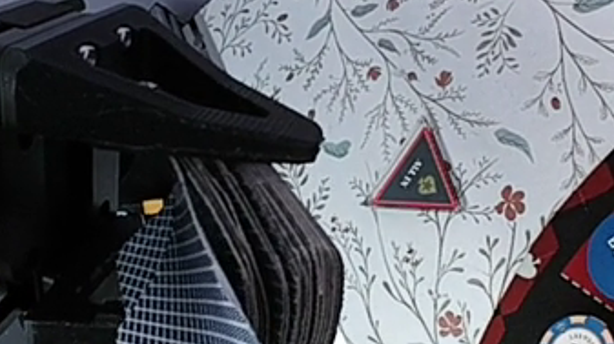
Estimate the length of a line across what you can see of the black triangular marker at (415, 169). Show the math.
Physical size ≈ 4.3 cm
Edge pixels: (415, 141), (415, 208)
Apparent size = 208 - 141 = 67 px
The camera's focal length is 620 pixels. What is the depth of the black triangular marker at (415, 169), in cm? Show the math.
Distance from the camera = focal length × physical size / apparent size = 620 × 4.3 / 67 = 39.8 cm
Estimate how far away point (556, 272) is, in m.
0.298
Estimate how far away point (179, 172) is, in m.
0.150
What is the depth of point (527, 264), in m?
0.311
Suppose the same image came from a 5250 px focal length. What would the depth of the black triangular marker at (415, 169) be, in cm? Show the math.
Distance from the camera = focal length × physical size / apparent size = 5250 × 4.3 / 67 = 336.9 cm
